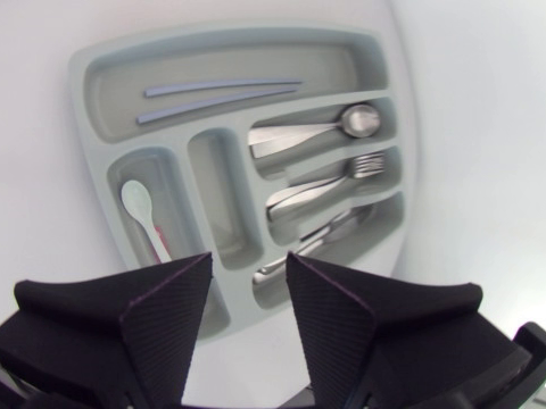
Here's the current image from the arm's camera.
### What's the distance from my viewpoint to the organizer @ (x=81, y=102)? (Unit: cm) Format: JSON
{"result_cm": 13.8}

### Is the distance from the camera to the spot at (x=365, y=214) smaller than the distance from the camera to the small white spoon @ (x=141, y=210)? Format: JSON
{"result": false}

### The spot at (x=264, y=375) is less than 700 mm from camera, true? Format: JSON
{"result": true}

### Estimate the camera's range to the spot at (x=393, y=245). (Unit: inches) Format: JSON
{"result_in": 18.4}

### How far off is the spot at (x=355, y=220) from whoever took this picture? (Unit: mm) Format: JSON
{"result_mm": 367}

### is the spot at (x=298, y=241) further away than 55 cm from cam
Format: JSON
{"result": false}

